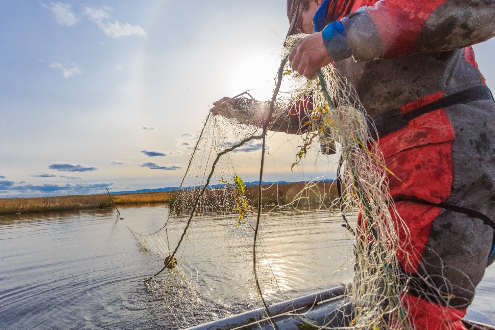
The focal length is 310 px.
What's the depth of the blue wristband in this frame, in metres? Around 0.693 m
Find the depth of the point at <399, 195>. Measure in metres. Around 0.749 m
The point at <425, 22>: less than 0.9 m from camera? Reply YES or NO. YES
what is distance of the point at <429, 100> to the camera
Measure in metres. Around 0.718 m
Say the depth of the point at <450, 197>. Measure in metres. Around 0.687 m
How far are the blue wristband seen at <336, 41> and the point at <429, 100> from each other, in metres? Around 0.256 m
